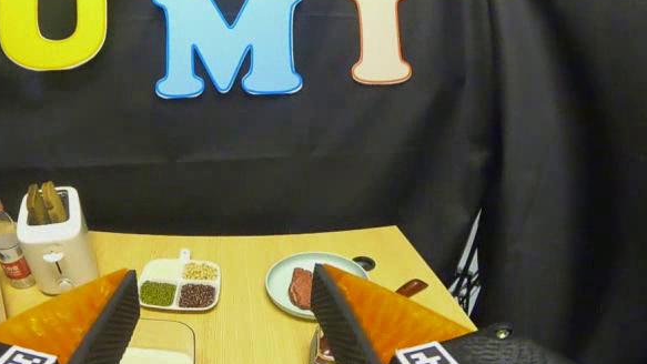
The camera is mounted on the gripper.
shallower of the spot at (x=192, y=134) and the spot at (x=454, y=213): The spot at (x=192, y=134)
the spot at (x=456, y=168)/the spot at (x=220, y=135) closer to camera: The spot at (x=220, y=135)
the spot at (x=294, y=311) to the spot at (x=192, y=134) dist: 0.51 meters
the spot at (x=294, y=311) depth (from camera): 0.60 meters
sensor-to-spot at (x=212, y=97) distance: 0.78 meters
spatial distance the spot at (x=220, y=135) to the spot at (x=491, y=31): 0.83 meters
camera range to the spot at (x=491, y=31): 0.87 meters
